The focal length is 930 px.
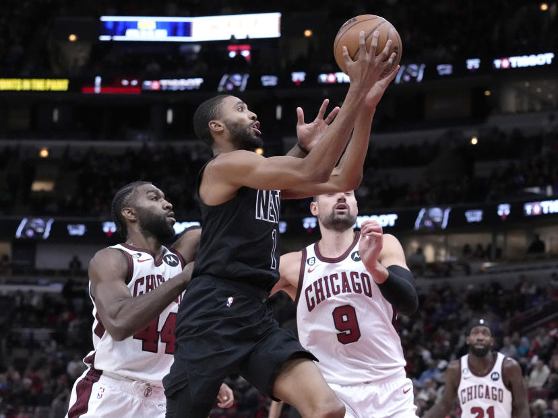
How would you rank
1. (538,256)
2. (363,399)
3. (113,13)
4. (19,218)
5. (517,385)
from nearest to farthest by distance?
(363,399)
(517,385)
(538,256)
(19,218)
(113,13)

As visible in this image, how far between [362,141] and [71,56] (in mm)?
34623

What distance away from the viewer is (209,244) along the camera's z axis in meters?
4.87

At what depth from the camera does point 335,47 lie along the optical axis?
5.21 m

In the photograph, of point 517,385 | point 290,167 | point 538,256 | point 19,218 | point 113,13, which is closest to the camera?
point 290,167

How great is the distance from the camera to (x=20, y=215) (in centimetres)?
3164

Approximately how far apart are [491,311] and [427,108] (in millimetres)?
13966

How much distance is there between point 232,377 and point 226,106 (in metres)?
16.4

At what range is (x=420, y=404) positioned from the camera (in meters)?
14.0

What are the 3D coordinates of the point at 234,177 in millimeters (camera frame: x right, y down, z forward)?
(-224, -161, 4737)

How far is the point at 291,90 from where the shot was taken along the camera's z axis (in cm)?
3372

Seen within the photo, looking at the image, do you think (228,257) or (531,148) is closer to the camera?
(228,257)

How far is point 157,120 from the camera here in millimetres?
36197

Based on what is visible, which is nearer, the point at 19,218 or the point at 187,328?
the point at 187,328

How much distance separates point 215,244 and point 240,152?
493 mm

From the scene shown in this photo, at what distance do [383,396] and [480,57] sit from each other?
86.9ft

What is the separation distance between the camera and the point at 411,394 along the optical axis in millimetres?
6262

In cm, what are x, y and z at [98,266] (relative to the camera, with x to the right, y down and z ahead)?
(-108, 35, 558)

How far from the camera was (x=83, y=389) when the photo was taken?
5693 mm

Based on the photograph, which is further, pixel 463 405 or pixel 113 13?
pixel 113 13

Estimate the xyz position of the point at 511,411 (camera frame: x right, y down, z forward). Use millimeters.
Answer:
(2208, 1924, 8870)

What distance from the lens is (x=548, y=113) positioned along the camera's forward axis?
30.6 metres

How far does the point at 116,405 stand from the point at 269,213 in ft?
5.21
